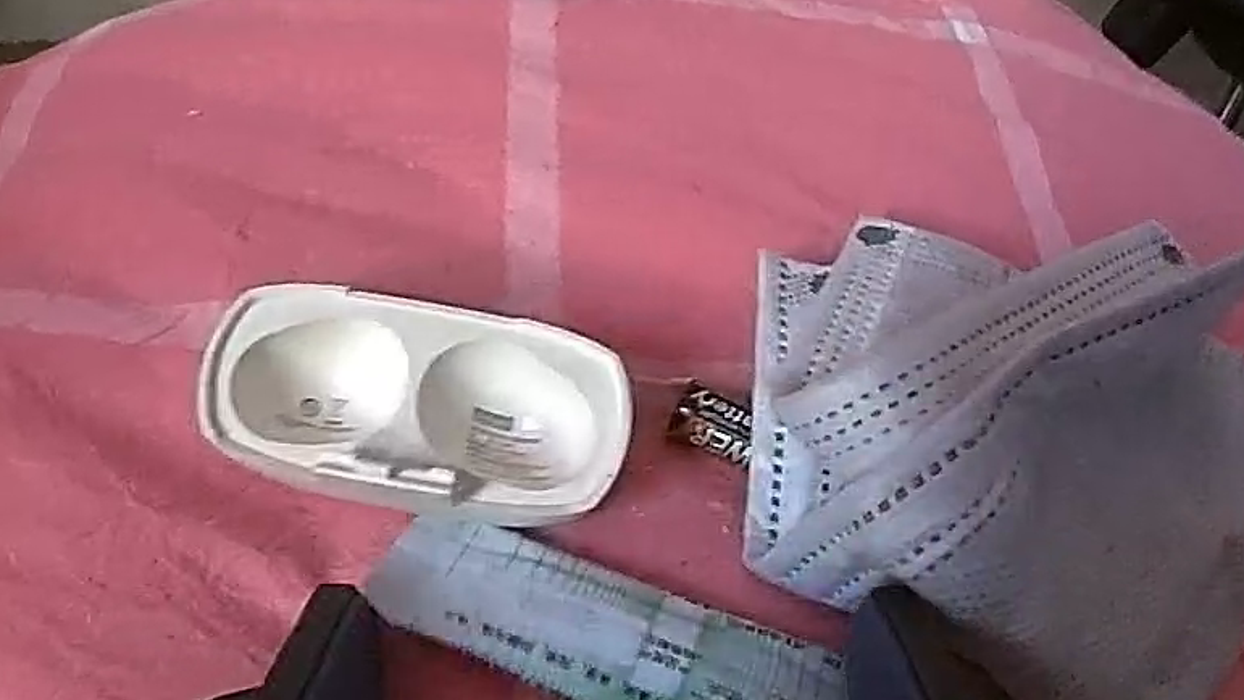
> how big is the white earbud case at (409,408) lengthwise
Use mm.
60 mm or so.
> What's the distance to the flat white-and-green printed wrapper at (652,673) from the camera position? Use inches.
That's 4.5 in.
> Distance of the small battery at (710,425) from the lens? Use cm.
Somewhere near 14.3 cm.
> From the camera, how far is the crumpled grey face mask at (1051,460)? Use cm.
Looks like 11.3 cm.
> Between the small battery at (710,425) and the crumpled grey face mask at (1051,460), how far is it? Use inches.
Straight line: 2.0 in.
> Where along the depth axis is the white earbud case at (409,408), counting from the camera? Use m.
0.131 m.
